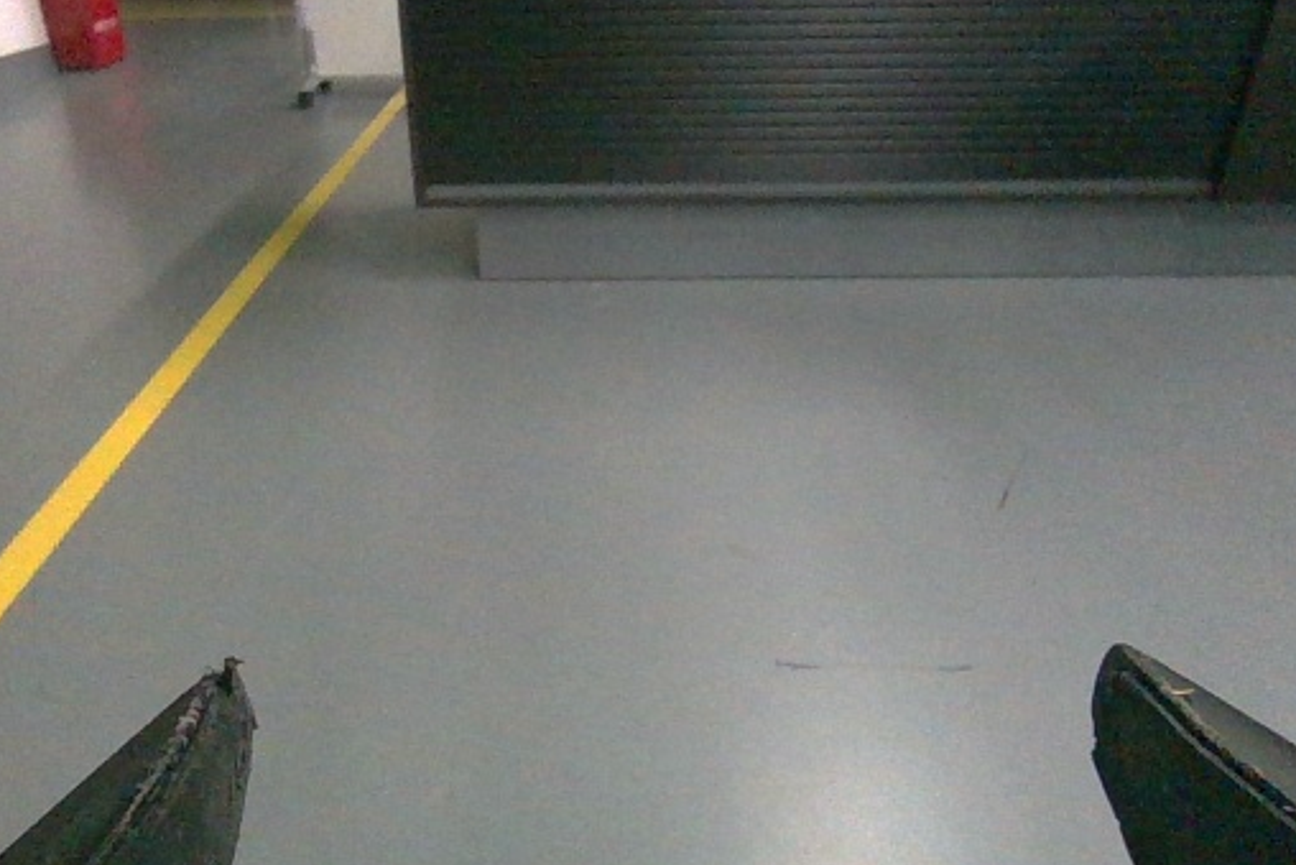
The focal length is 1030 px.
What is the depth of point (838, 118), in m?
1.585
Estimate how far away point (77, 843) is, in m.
0.075
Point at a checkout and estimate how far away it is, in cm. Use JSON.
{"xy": [832, 14], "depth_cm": 151.5}
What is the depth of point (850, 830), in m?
0.784
